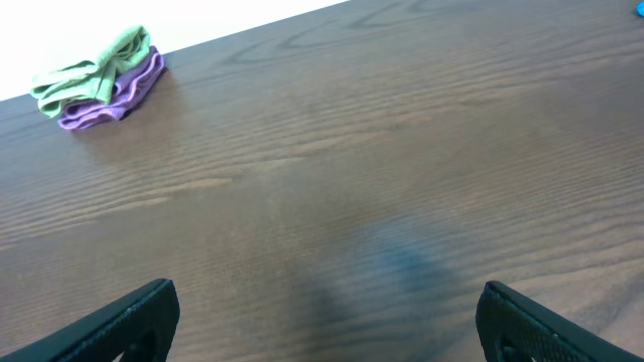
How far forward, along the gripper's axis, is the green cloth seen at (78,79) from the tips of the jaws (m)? Around 0.318 meters
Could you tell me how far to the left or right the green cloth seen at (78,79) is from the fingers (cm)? Left by 28.6 centimeters
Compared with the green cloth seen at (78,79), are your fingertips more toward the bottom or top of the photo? Bottom
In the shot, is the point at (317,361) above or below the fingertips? Below
